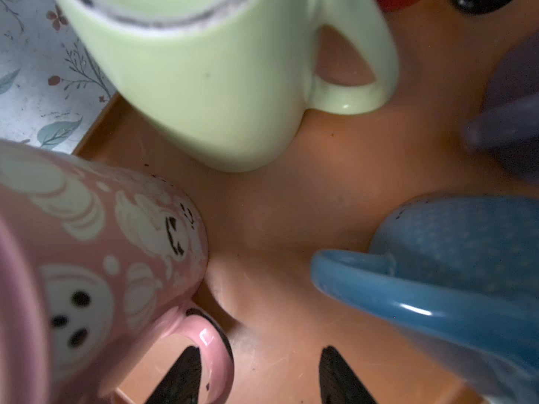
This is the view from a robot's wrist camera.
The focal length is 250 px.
What move in the plane at right angles to the fingers makes the tool tip face the green mug near (x=210, y=64) head-on? Reply in plain English.

1.0 centimeters left and 9.1 centimeters up in the tool frame.

Estimate the sideways and vertical offset of the blue mug near (x=498, y=279) from the gripper's line of sight. Reply in plain English.

Move the gripper 7.3 centimeters right and 3.8 centimeters up.

